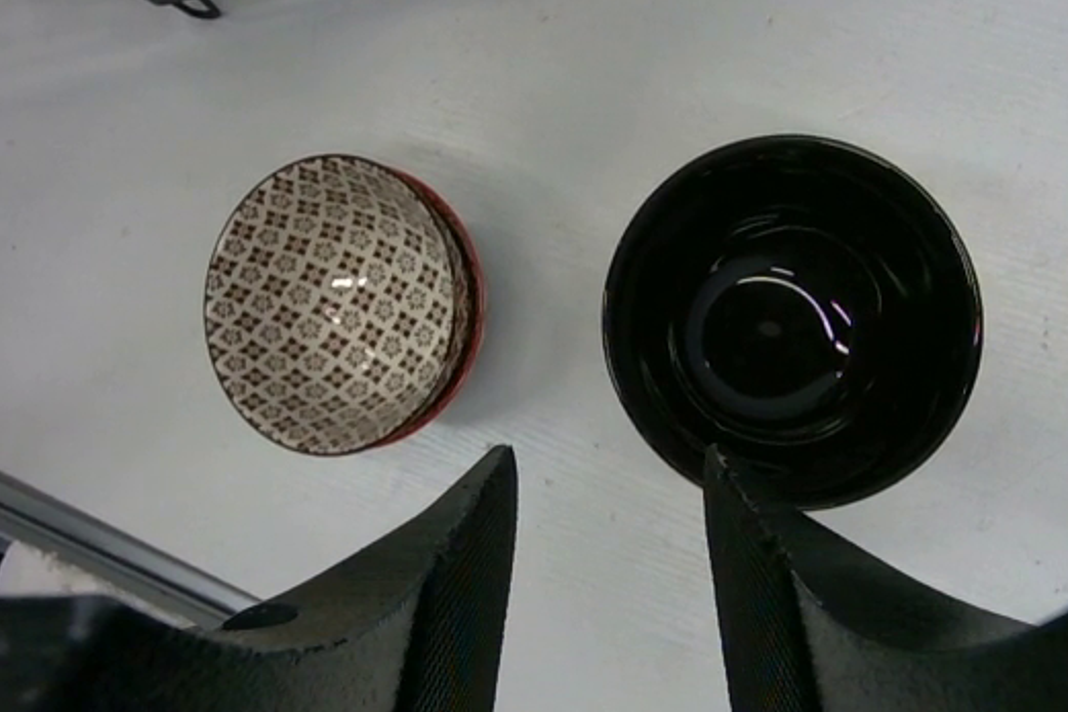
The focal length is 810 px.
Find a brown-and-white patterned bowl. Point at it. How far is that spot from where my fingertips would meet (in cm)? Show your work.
Where the fingertips would meet: pixel (611, 446), depth: about 14.9 cm
Brown-and-white patterned bowl: pixel (341, 310), depth: about 32.6 cm
Ahead = object depth - fingertip depth = 32.6 - 14.9 = 17.7 cm
Right of the fingertips: about -11.1 cm
Down from the fingertips: about -3.3 cm
Total distance = sqrt(ahead^2 + right^2 + down^2) = sqrt(17.7^2 + (-11.1)^2 + (-3.3)^2) = 21.2 cm
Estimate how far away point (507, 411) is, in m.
0.366
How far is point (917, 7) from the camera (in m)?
0.330
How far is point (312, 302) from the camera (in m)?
0.330
